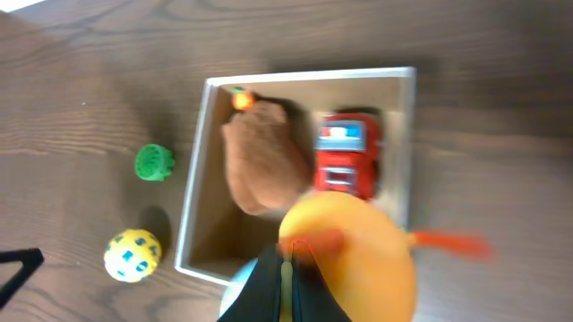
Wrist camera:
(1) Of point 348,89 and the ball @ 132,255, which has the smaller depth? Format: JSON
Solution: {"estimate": "point 348,89"}
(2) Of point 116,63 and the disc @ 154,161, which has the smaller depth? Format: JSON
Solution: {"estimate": "disc @ 154,161"}
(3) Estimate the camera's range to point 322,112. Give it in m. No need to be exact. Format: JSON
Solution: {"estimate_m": 0.34}
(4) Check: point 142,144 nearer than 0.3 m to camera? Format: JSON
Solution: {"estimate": false}
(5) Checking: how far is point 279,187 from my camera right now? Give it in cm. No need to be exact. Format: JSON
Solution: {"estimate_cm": 27}
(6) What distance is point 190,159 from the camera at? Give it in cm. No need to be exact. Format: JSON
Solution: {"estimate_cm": 41}
